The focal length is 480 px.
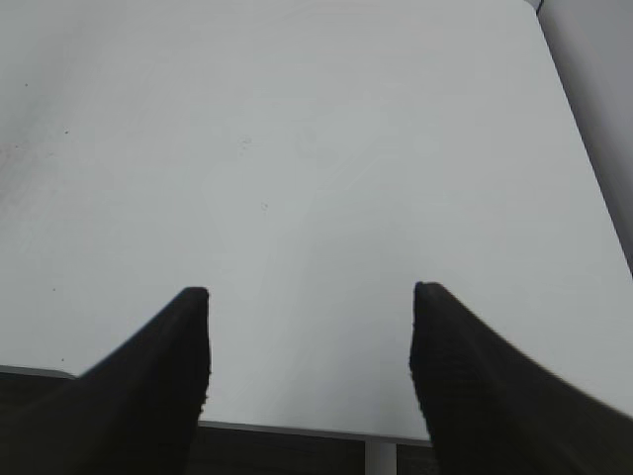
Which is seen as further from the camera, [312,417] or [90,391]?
[312,417]

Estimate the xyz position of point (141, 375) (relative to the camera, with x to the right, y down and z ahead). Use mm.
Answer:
(-29, 25, 80)

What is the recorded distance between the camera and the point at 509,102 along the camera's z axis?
52.4cm

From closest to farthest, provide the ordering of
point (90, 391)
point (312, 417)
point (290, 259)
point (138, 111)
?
point (90, 391) < point (312, 417) < point (290, 259) < point (138, 111)

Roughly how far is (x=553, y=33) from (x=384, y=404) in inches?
20.66

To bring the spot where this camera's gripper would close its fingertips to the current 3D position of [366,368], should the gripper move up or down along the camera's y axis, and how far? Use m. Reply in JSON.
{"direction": "down", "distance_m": 0.081}

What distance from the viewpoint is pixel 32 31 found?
0.557 metres

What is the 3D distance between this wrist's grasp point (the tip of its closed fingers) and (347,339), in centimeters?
24.6

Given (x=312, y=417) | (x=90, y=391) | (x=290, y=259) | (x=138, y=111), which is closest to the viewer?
(x=90, y=391)

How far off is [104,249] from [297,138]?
0.203 meters

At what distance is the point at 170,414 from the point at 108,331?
0.293m

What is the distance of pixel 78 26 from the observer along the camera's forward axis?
0.567 meters

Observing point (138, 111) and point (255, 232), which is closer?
point (255, 232)

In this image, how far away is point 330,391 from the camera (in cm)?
33.5

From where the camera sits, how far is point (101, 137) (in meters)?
0.464

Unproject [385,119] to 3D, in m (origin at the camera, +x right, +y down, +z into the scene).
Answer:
(0.068, -0.103, 0.500)

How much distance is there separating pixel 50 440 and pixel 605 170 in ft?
1.768

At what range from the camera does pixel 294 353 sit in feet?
1.147

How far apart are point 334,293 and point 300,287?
28mm

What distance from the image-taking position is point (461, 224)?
0.423 m

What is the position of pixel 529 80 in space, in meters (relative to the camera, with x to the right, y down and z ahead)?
(0.236, -0.156, 0.548)

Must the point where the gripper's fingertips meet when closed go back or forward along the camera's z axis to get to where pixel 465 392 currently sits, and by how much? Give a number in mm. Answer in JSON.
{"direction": "back", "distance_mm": 36}

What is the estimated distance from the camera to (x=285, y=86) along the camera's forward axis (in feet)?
1.715

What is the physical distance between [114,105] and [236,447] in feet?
1.141

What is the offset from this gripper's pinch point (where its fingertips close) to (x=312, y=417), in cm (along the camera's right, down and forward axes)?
(-0.4, 10.6, 20.4)

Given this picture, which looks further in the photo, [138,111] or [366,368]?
[138,111]

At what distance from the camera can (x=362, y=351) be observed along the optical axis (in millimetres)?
353
